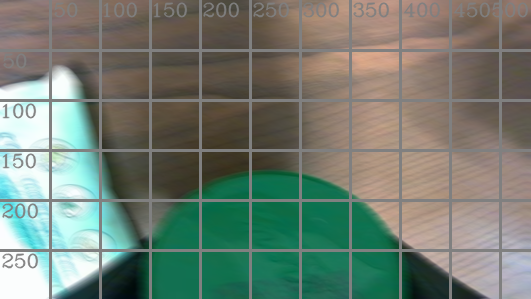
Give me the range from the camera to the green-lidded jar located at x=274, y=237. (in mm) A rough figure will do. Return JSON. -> {"result_mm": 68}
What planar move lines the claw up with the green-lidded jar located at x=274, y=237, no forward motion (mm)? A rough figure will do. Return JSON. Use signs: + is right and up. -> {"right_mm": 3, "up_mm": 22}
